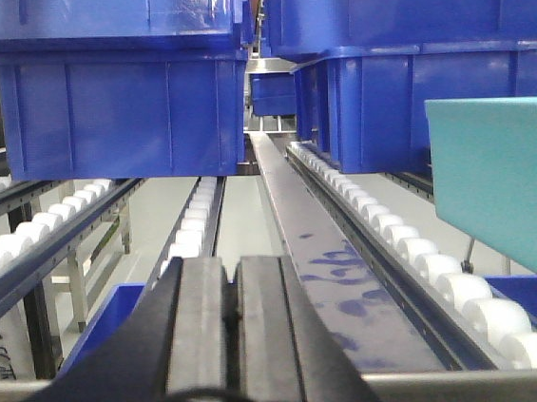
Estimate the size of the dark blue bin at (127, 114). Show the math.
Actual size ~ 31.8 cm
Endpoints: (4, 116), (241, 113)
Apparent size = sqrt((241 - 4)**2 + (116 - 113)**2) = 237 px
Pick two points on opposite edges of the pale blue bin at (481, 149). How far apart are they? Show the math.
Actual size ~ 11.1 cm
Endpoints: (481, 99), (481, 240)
Apparent size = 240 - 99 = 141 px
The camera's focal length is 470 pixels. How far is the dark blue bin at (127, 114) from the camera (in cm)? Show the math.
Depth = focal length * actual size / apparent size = 470 * 31.8 / 237 = 63.1 cm
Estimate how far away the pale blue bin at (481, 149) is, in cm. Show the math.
Depth = focal length * actual size / apparent size = 470 * 11.1 / 141 = 37.0 cm
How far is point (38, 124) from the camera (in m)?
0.64
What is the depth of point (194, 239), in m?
0.41
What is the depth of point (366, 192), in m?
0.54
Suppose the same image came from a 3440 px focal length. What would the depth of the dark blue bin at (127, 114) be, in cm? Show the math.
Depth = focal length * actual size / apparent size = 3440 * 31.8 / 237 = 461.6 cm
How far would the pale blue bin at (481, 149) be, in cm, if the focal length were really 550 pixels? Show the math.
Depth = focal length * actual size / apparent size = 550 * 11.1 / 141 = 43.3 cm
